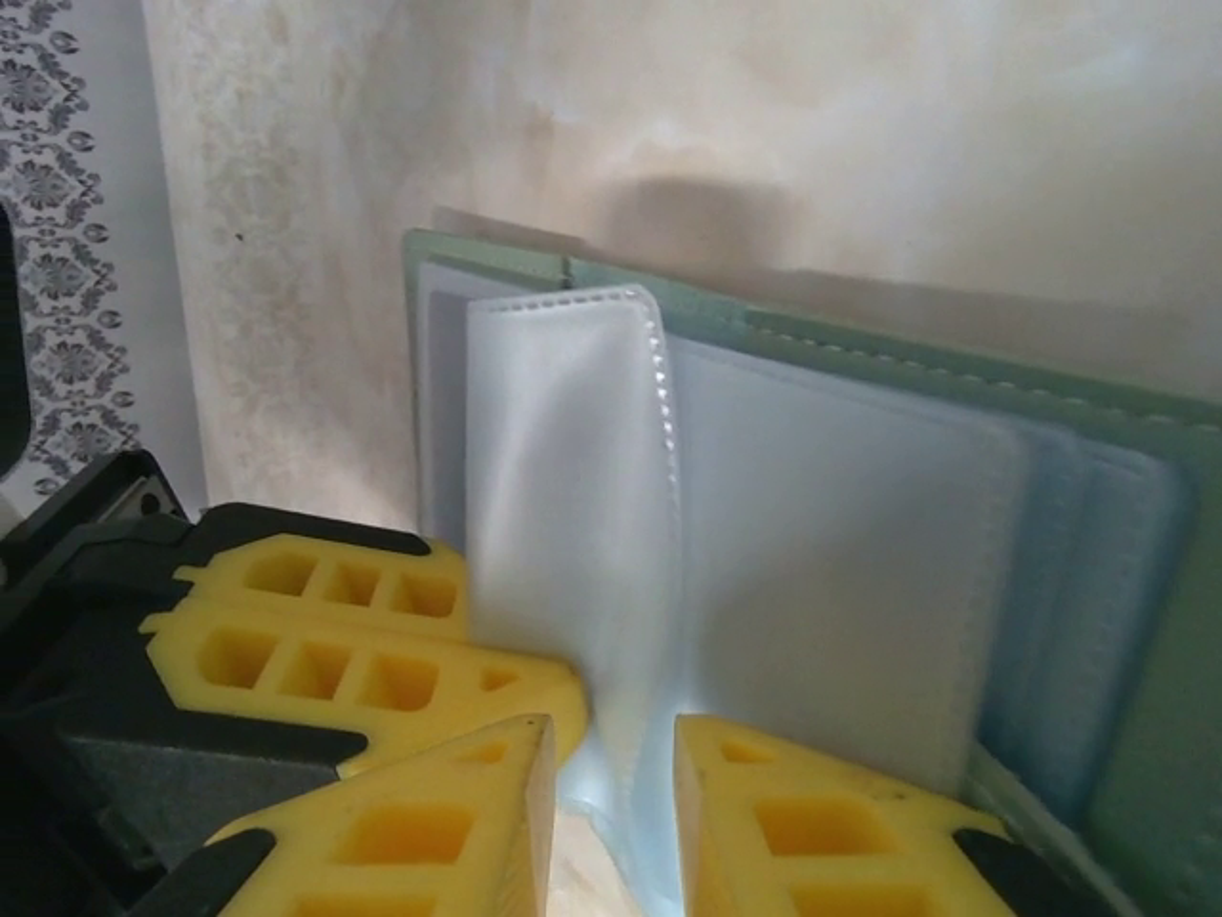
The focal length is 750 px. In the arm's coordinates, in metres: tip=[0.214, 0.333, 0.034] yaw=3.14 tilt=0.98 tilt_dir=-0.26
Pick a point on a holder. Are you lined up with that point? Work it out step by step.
Holder: pixel (917, 350)
Where the gripper would land, going straight down: (712, 709)
Error right in the picture ≈ 0.022 m
Error up in the picture ≈ 0.050 m
Picture right, in the arm's axes = (cos(yaw), sin(yaw)) = (cos(3.14), sin(3.14)) = (-1.000, 0.002)
Picture up, in the arm's axes = (-sin(yaw), cos(yaw)) = (-0.002, -1.000)
Move = error right · picture right + error up · picture up = 0.022 · (-1.000, 0.002) + 0.050 · (-0.002, -1.000) = (-0.022, -0.050) m
Goal = tip + move = (0.214, 0.333) + (-0.022, -0.050) = (0.192, 0.283) m
Length of the move = √((-0.022)² + (-0.050)²) = 0.055 m
Lined up (within 0.02 m)? 0.055 ≥ 0.02, so no
